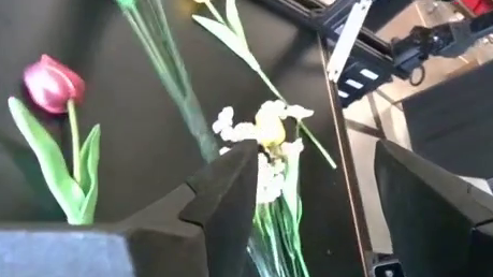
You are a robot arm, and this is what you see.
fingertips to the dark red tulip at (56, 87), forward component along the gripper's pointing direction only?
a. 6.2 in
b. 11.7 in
a
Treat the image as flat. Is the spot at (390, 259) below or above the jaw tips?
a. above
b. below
b
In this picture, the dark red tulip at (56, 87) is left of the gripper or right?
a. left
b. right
a
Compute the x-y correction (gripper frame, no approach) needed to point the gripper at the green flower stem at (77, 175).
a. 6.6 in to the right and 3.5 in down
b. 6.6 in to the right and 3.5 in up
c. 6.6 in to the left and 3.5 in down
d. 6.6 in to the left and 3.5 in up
c
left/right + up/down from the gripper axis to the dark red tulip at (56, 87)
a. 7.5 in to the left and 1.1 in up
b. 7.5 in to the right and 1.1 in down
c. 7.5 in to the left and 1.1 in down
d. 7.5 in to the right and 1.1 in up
c
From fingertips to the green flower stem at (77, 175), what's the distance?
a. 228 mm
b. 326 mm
a
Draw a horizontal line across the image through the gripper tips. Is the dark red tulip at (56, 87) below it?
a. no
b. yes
a
